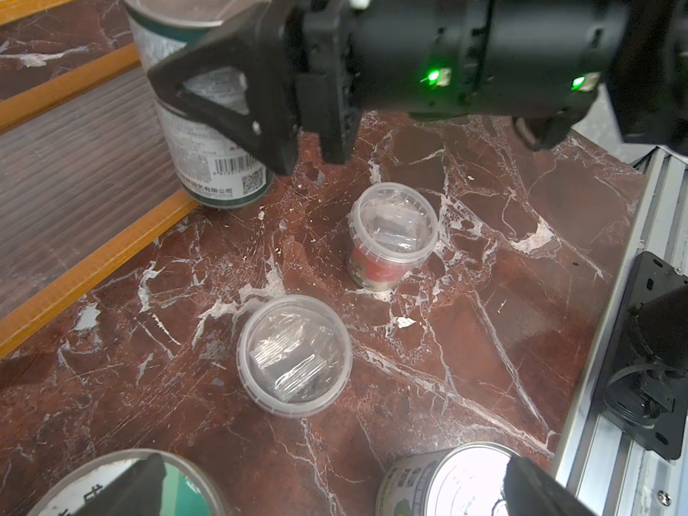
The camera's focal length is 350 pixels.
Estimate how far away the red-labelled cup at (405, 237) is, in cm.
26.5
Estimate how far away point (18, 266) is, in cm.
26.3
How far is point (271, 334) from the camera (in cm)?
21.5
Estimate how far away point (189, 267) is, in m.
0.290
